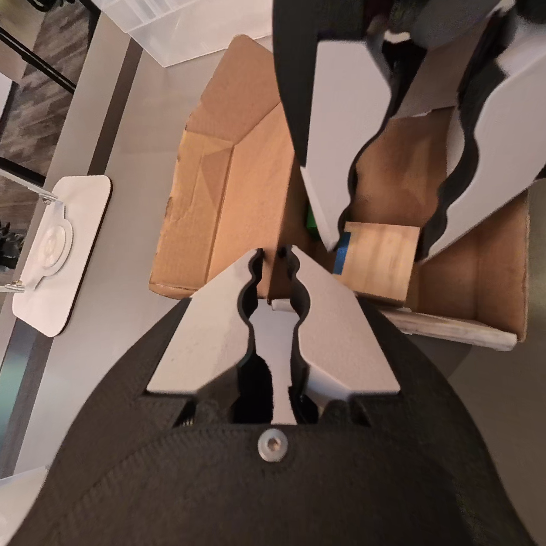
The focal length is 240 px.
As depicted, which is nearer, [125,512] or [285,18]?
[125,512]

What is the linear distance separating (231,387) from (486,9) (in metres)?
0.132

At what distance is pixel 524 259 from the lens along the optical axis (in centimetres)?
9.1

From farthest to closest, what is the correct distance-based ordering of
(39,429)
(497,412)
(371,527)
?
(39,429) > (497,412) > (371,527)

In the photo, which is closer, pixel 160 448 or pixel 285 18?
pixel 160 448

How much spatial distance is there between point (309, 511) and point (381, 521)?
1.2 centimetres

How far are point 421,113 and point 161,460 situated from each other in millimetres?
234

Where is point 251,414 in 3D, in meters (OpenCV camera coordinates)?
(-0.015, 0.103, 0.178)

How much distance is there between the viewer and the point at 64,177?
40.7 cm

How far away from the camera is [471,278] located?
14.1 centimetres

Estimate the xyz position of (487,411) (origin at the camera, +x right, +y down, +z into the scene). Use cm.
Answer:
(11.3, 7.3, 12.7)

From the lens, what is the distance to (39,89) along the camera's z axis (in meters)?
2.954

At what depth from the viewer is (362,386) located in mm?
63

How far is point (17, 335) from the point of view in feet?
1.201

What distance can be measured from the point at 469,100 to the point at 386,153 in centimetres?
10.7

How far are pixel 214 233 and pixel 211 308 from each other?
0.154 m

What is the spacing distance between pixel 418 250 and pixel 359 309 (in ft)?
0.225

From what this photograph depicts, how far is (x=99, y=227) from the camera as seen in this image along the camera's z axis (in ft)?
1.080

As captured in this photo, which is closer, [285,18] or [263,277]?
[285,18]

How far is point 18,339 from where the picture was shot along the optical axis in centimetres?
36.1

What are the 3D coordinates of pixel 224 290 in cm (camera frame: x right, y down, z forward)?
(-1.9, 0.7, 9.8)

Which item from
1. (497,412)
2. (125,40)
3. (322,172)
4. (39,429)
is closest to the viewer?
(322,172)

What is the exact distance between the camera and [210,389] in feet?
0.210
